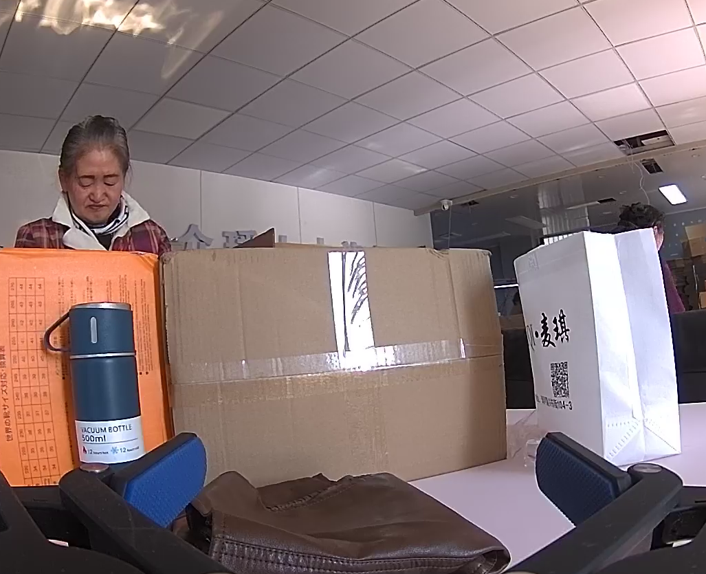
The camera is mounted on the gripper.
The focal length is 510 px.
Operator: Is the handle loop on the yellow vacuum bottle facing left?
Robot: Yes, but the bottle is dark teal.
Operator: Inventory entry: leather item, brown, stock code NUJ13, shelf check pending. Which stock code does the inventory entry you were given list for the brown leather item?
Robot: The stock code listed is NUJ13.
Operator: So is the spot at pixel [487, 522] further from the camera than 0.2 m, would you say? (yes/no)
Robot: yes
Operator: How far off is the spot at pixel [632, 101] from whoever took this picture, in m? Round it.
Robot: 3.6
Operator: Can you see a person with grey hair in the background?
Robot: Yes, on the left.
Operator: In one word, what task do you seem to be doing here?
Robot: Grasping
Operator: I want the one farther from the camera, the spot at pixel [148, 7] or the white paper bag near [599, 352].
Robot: spot at pixel [148, 7]
